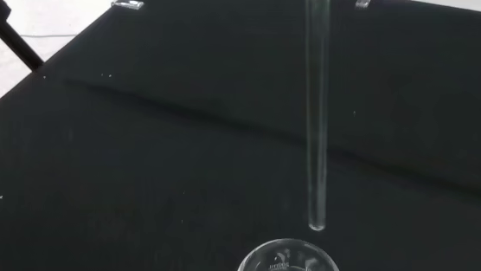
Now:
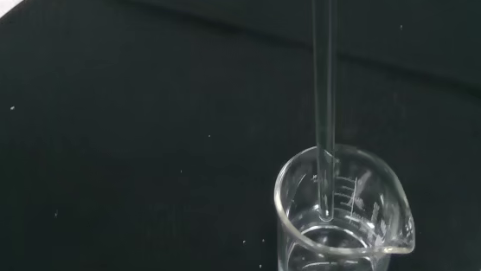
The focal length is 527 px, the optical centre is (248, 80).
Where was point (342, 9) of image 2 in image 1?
[302, 96]
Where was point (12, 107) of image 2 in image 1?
[0, 197]
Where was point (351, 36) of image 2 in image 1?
[310, 122]
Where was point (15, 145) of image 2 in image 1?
[3, 233]
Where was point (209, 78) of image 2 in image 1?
[182, 164]
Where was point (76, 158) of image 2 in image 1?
[59, 246]
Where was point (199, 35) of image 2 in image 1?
[173, 123]
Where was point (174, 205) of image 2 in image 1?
out of view
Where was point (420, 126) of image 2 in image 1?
[370, 208]
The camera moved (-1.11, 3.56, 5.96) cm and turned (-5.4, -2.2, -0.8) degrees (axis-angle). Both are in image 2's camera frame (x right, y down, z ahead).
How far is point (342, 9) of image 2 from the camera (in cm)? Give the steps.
Same point in image 1: (302, 96)
Lens distortion: small
Corrected for the turn = (302, 96) rotated by (5.4, 2.2, 0.8) degrees = (323, 47)
Disparity in y = 47 − 9 = 38 px
Pixels from centre = 47 − 80 = -33 px
Depth = (focal length × move down − pixels from centre × move ahead) ÷ disparity = (527 × 3.56 − (-33) × 5.96) ÷ 38 = (1876.12 − (-196.68)) ÷ 38 = 2072.8 ÷ 38 = 54.5 cm
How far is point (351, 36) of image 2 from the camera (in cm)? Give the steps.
Same point in image 1: (310, 122)
Lens distortion: small
Corrected for the turn = (310, 122) rotated by (5.4, 2.2, 0.8) degrees = (330, 73)
Disparity in y = 73 − 36 = 37 px
Pixels from centre = 73 − 80 = -7 px
Depth = (focal length × move down − pixels from centre × move ahead) ÷ disparity = (527 × 3.56 − (-7) × 5.96) ÷ 37 = (1876.12 − (-41.72)) ÷ 37 = 1917.84 ÷ 37 = 51.8 cm
